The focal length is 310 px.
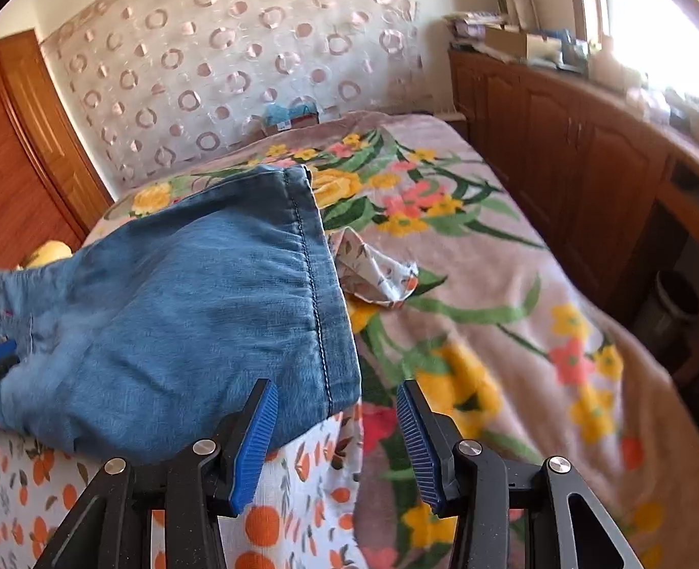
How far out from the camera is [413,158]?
926 millimetres

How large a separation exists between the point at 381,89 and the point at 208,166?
1138 millimetres

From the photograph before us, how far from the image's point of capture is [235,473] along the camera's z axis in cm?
6.6

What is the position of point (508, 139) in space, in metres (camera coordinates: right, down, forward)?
(0.779, -0.723, 1.319)

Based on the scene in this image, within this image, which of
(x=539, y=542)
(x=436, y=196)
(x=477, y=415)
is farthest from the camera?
(x=436, y=196)

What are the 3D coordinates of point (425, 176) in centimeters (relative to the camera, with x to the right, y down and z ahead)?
(21.0, -29.7, 82.8)

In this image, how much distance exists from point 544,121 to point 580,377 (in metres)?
1.099

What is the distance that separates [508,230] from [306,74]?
1617mm

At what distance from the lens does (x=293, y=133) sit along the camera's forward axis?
4.120 feet

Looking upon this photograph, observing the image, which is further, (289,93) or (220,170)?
(289,93)

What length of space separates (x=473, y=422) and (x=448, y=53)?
6.701 feet

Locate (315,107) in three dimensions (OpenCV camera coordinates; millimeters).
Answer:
(-186, -1070, 1703)

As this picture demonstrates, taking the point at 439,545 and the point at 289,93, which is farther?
the point at 289,93

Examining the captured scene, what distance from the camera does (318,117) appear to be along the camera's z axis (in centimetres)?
167.3

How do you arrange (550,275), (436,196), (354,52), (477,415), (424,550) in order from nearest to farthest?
1. (424,550)
2. (477,415)
3. (550,275)
4. (436,196)
5. (354,52)

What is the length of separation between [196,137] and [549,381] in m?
2.154

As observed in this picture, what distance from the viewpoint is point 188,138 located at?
68.12 inches

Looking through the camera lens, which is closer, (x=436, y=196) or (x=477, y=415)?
(x=477, y=415)

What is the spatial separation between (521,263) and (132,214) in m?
1.319

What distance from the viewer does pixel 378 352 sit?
1.567 feet

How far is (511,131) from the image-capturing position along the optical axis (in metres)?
1.260

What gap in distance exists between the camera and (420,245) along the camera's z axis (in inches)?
24.73

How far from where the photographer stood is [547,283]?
508 mm
